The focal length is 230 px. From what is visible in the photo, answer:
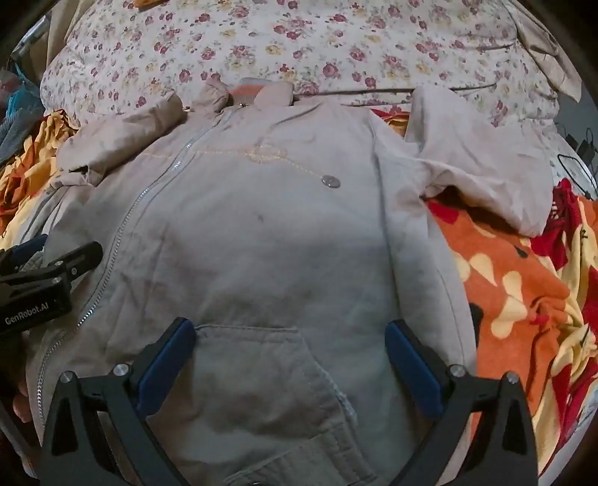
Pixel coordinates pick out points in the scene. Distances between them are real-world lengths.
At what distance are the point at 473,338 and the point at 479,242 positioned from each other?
8.4 centimetres

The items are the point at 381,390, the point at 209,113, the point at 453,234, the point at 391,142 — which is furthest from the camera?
the point at 209,113

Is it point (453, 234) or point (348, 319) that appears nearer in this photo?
point (348, 319)

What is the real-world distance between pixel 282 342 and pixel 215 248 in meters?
0.064

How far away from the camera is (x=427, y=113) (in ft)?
0.525

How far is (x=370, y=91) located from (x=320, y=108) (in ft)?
0.465

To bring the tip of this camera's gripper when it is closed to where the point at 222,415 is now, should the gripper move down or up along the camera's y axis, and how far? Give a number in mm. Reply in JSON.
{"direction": "down", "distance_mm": 35}

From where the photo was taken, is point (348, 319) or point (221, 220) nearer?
point (348, 319)

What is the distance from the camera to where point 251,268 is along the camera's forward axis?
120 millimetres

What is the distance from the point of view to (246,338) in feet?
0.330

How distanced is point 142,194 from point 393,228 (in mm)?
187

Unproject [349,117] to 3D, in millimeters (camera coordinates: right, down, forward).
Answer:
(70, -160, 226)

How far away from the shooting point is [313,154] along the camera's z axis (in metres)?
0.192

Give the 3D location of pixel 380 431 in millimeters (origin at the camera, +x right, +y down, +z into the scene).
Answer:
(41, 80, 75)

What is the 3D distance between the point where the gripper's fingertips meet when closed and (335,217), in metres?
0.069

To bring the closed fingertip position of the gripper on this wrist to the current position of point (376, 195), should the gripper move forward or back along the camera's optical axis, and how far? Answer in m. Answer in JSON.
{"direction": "forward", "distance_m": 0.033}

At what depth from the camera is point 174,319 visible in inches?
4.11

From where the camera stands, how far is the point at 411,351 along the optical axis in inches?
3.03

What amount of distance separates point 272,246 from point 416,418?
0.120 metres

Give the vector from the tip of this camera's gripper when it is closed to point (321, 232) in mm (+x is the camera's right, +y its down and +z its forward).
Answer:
(18, -50, 5)

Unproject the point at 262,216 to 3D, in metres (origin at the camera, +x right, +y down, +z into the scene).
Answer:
(-0.017, -0.024, 0.140)

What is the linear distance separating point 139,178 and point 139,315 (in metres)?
0.138

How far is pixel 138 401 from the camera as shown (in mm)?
53

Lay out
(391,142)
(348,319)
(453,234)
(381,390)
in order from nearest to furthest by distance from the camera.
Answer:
(381,390) < (348,319) < (453,234) < (391,142)

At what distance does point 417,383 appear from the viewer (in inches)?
2.70

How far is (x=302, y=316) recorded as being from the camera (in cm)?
10.7
